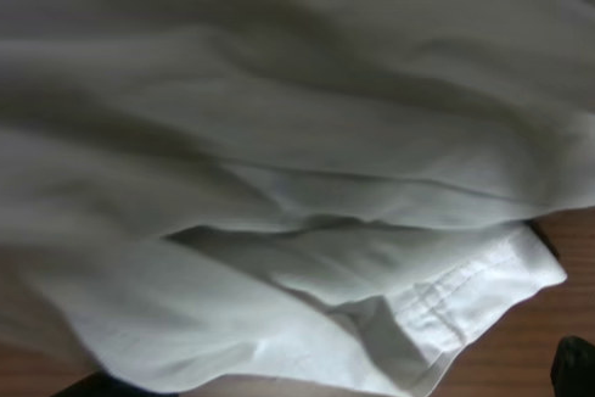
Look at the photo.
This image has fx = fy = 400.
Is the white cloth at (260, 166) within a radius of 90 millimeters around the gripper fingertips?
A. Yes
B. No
A
